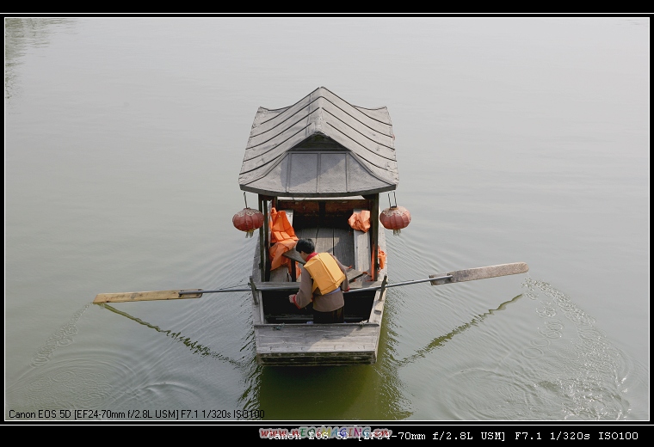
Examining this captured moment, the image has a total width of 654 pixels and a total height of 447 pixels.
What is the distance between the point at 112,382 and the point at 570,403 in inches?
183

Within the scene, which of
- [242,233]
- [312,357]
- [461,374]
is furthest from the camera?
[242,233]

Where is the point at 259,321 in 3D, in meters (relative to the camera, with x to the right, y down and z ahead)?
(-0.65, 0.95, 6.30)

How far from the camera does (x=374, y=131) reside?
7.66m

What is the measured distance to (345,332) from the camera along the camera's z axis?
6.09m

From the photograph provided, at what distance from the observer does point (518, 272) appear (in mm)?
7914

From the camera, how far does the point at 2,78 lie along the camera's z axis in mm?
13836

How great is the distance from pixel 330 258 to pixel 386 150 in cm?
173

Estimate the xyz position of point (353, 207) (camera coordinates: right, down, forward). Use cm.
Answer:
(35, -21, 863)

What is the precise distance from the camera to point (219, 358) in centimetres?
711

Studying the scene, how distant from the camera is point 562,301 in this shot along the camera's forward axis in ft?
26.9

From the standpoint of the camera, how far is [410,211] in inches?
409

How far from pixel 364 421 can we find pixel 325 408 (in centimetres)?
39

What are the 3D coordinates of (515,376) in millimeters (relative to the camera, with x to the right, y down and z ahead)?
(1990, 1617, 6895)

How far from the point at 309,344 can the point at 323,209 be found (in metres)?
3.06

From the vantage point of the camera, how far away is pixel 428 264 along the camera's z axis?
8.84 meters

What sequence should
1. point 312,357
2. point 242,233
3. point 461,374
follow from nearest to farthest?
1. point 312,357
2. point 461,374
3. point 242,233

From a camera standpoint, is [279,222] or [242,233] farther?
[242,233]

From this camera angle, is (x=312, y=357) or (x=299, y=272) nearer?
(x=312, y=357)

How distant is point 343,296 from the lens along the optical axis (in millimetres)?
6863

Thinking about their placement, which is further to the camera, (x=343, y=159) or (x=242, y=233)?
(x=242, y=233)

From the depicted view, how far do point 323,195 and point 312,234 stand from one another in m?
2.38

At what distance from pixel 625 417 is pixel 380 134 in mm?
3935
